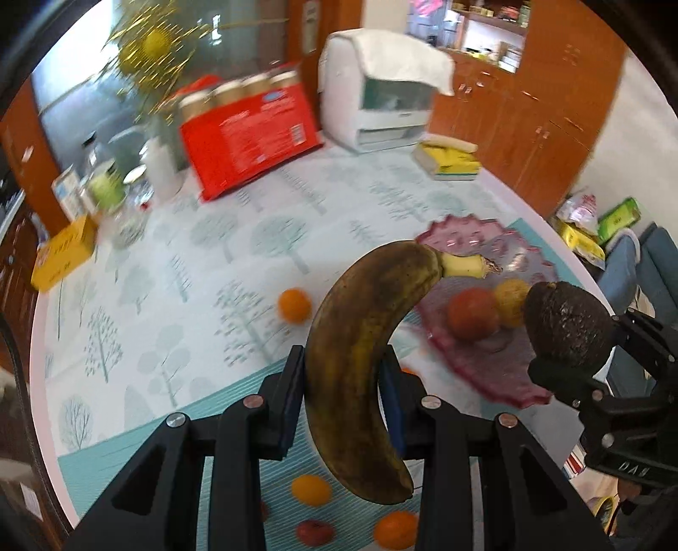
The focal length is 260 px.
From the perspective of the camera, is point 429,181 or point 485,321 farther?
point 429,181

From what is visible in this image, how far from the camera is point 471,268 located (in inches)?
4.92

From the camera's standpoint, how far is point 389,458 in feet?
0.301

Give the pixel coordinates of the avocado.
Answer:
(568, 322)

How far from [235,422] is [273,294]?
26.1 centimetres

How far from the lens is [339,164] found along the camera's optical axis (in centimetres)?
50.6

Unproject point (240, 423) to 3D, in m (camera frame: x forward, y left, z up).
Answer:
(0.066, 0.029, -0.040)

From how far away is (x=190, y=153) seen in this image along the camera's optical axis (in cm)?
34.1

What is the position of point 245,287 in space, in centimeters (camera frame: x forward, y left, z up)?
(32.3, 11.9, 0.0)

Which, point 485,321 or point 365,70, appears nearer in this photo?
point 485,321

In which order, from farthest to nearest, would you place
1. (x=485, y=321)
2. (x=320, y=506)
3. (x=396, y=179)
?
1. (x=396, y=179)
2. (x=485, y=321)
3. (x=320, y=506)

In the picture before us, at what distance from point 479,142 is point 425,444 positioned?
7.190 feet

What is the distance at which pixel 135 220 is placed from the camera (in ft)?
1.160

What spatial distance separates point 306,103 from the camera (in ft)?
1.462

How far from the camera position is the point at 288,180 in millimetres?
461

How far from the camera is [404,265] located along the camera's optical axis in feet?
0.371

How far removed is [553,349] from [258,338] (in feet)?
0.917

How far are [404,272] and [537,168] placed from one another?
1.952m
